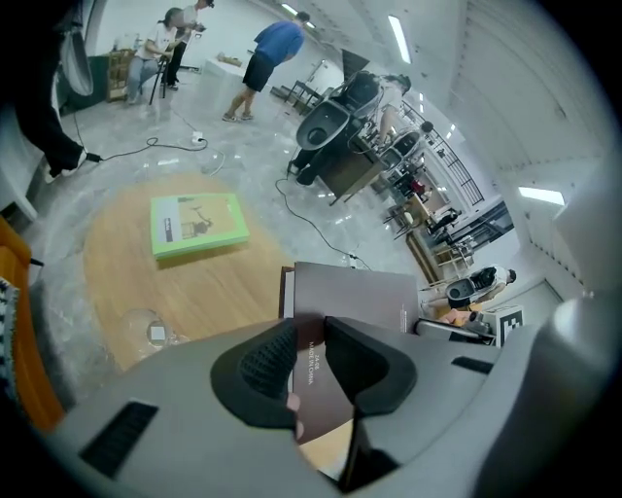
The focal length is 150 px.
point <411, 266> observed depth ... 2.67 m
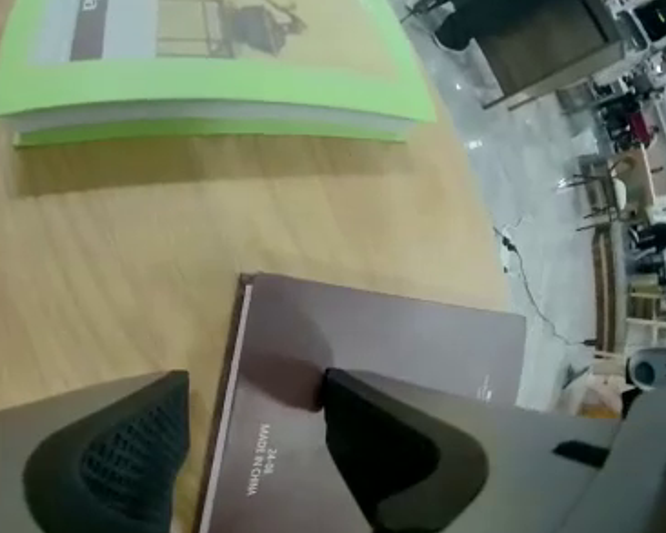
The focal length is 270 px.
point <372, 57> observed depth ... 0.14 m
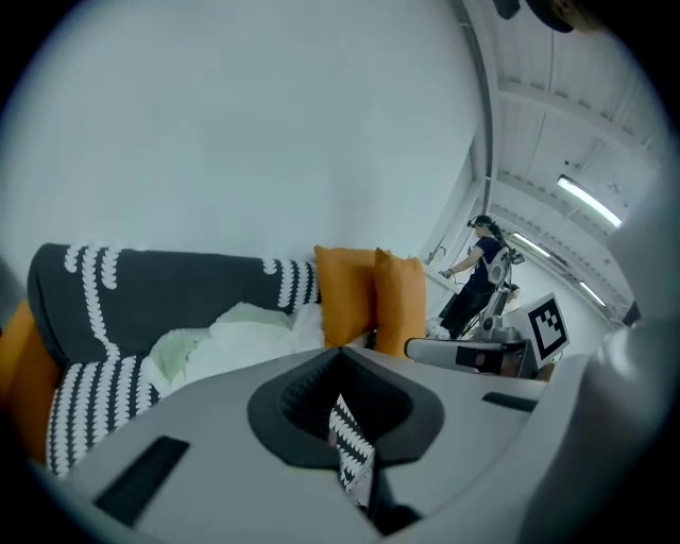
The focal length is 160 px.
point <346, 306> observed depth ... 0.60 m
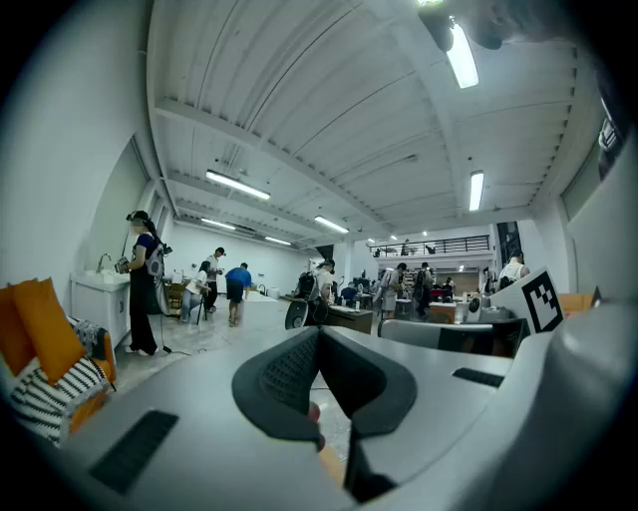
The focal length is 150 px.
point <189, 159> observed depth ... 2.09 m
